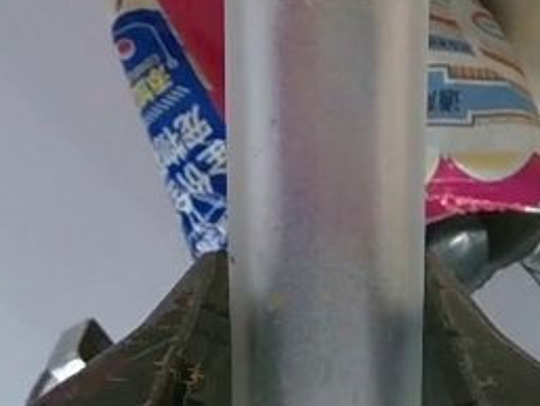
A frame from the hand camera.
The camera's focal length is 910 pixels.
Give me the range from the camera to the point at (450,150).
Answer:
17.6 inches.
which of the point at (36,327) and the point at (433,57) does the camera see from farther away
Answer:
The point at (36,327).
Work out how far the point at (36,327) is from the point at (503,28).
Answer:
26.6 inches.
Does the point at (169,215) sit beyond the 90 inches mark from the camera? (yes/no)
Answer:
No.
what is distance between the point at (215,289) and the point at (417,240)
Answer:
1.1 inches.
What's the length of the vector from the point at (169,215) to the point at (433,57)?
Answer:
24.8 inches.
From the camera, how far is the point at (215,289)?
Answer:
4.7 inches.
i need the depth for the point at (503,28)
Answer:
22.1 inches.
